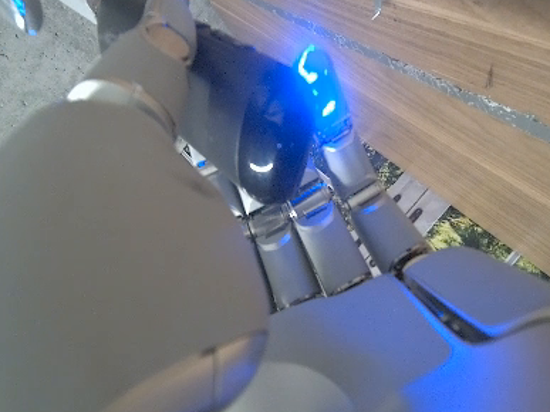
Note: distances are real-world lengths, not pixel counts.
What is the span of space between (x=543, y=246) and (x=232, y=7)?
0.677 m

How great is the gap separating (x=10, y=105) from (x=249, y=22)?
54.3cm

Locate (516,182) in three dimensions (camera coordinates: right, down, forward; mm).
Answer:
(249, -22, 312)

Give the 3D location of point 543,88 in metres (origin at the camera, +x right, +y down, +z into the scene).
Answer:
(0.186, -0.074, 0.212)

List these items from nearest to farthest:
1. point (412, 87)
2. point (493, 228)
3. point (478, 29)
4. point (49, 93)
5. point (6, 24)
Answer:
point (478, 29) → point (412, 87) → point (493, 228) → point (6, 24) → point (49, 93)

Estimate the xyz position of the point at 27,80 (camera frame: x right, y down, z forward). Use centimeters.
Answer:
(-52.6, -24.6, 72.8)

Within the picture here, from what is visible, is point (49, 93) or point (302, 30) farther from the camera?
point (49, 93)

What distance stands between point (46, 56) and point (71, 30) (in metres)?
0.074

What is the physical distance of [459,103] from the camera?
0.298 m

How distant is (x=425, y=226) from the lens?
505 mm

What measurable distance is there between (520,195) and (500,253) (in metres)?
0.152

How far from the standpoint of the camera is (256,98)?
10.3 cm

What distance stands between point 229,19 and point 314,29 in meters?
0.418

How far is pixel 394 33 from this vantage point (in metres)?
0.306

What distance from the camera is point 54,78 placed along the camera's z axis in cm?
74.7

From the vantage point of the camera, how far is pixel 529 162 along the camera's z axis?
0.904 feet

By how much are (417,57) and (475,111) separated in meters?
0.072

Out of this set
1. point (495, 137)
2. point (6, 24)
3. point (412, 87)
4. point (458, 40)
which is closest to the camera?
point (458, 40)

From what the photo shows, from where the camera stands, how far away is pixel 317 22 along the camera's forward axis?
42.1 centimetres

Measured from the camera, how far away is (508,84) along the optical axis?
0.772ft

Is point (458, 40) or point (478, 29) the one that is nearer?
point (478, 29)

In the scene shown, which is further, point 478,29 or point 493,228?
point 493,228

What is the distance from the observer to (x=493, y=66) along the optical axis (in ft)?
0.769
